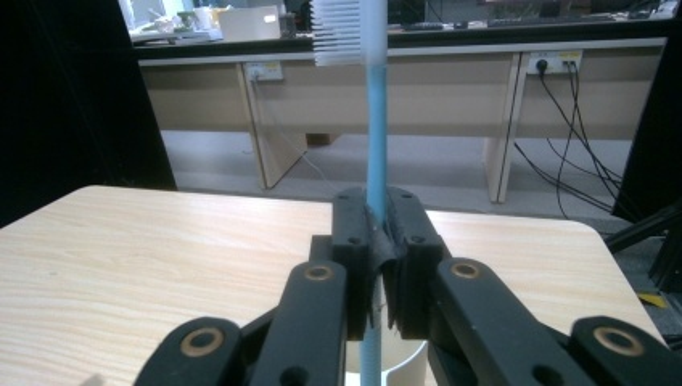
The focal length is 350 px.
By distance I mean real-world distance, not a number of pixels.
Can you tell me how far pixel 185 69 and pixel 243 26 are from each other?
1.234 ft

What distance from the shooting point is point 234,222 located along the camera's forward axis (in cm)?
48.1

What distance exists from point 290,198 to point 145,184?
2.220ft

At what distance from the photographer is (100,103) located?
132.4 cm

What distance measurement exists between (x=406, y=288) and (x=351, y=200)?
34 millimetres

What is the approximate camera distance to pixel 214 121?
179.9 centimetres

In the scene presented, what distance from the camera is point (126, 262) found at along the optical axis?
0.421 metres

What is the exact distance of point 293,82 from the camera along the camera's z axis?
63.55 inches

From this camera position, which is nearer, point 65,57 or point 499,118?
point 65,57

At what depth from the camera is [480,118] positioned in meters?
1.470

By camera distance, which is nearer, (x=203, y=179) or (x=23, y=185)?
(x=23, y=185)

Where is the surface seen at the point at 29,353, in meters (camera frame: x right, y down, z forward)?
(-0.281, 0.145, 0.315)

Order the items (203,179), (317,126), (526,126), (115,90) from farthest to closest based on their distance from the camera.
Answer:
(203,179), (317,126), (526,126), (115,90)

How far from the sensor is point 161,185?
1531 mm

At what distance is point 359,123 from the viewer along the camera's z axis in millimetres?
1634

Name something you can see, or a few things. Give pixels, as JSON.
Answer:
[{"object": "toothbrush", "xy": [373, 121]}]

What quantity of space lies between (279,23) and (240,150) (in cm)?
111.1

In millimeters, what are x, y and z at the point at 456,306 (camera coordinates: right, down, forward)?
(20, 20, 61)
